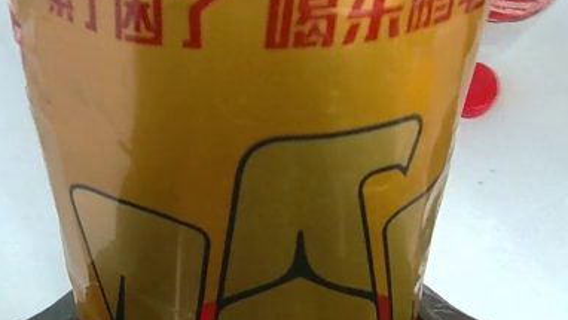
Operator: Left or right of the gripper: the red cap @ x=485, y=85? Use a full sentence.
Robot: To line up with the red cap @ x=485, y=85, the gripper must shift right.
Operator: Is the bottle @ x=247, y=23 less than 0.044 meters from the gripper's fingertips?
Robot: No
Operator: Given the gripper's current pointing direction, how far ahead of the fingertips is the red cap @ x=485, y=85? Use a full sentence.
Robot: For the fingertips to be even with the red cap @ x=485, y=85, the arm must advance 0.186 meters.
